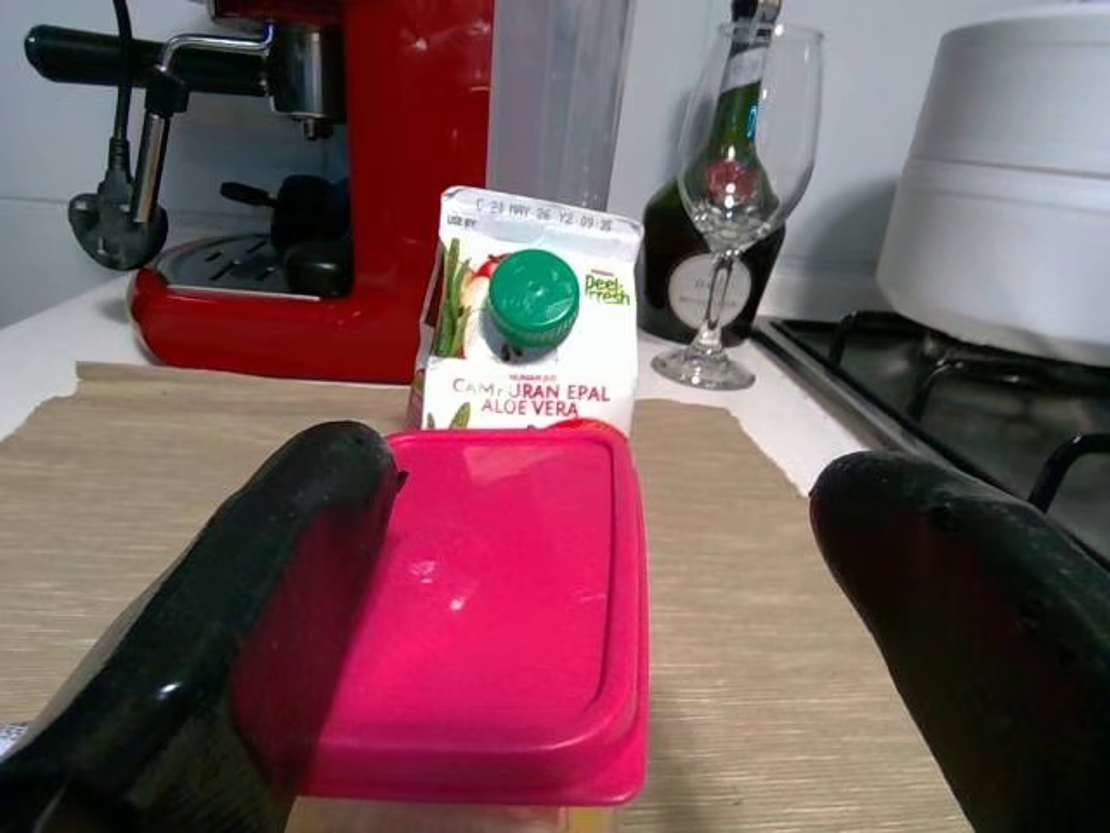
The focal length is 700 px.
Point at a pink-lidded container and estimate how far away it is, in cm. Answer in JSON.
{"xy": [502, 606], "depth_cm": 10.5}
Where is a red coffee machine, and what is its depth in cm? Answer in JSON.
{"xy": [330, 190], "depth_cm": 51.1}
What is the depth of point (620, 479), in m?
0.145
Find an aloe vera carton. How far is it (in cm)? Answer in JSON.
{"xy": [526, 337], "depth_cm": 21.4}
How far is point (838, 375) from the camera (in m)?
0.438
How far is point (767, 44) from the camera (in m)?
0.380
